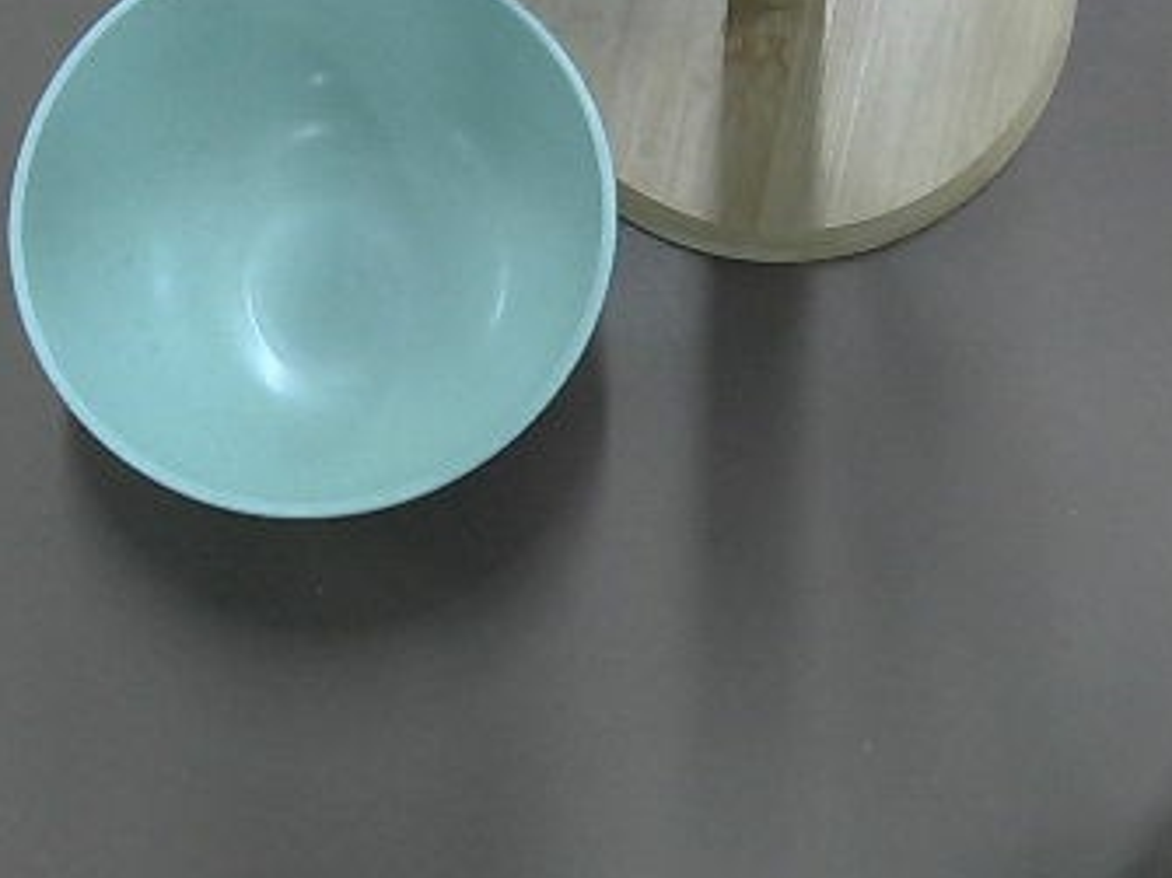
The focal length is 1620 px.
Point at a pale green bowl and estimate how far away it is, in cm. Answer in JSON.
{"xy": [316, 197], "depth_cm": 40.8}
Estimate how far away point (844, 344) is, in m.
0.410
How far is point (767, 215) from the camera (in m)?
0.406
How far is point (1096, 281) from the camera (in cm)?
41.1
